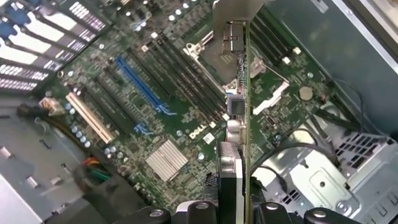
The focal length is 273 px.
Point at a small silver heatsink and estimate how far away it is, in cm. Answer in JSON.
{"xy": [166, 158], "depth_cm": 37.6}
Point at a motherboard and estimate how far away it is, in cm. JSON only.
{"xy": [159, 94], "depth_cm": 38.3}
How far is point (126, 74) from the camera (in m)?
0.383
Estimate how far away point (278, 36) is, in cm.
38.9
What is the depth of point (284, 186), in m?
0.396
